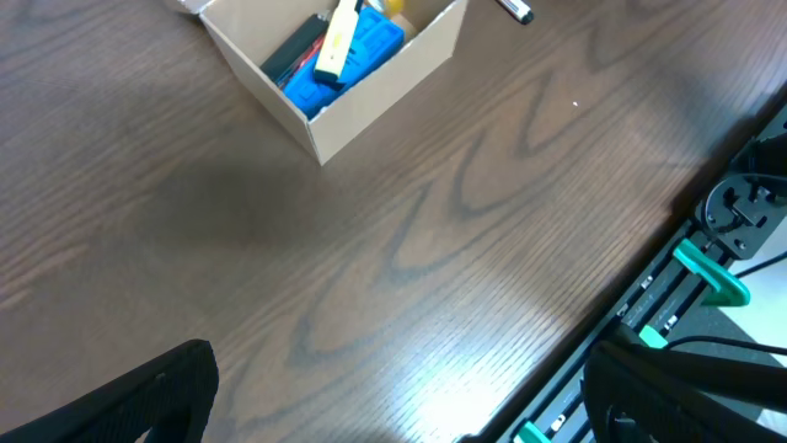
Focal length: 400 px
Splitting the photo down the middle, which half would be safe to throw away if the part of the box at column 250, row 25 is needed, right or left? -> right
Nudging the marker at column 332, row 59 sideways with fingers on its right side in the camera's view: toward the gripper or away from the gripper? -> away from the gripper
